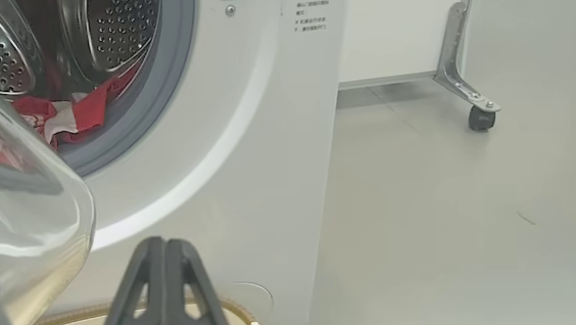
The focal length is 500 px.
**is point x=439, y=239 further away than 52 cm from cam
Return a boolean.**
true

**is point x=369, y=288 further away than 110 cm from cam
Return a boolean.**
false

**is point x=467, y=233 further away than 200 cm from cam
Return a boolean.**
false

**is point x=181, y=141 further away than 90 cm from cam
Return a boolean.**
false

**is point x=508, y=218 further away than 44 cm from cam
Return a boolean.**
true

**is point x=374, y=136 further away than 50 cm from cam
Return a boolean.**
true

